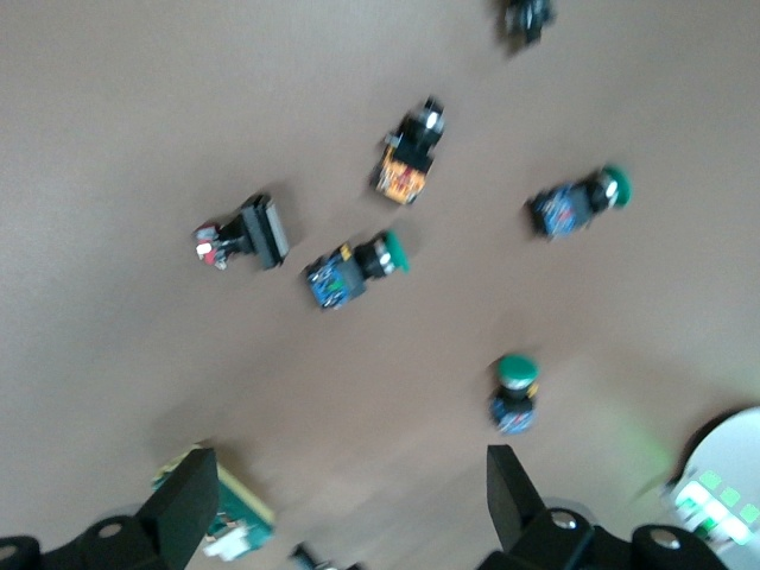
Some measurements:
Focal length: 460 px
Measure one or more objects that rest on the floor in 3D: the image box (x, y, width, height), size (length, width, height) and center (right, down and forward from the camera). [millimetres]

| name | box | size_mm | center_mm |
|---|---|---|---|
| small black object | [195, 192, 95, 78] | [64, 50, 32] | [-104, -36, 342] |
| small black object | [372, 96, 73, 108] | [76, 37, 28] | [21, -103, 346] |
| small robot with green top | [526, 164, 107, 75] | [83, 38, 30] | [168, -73, 393] |

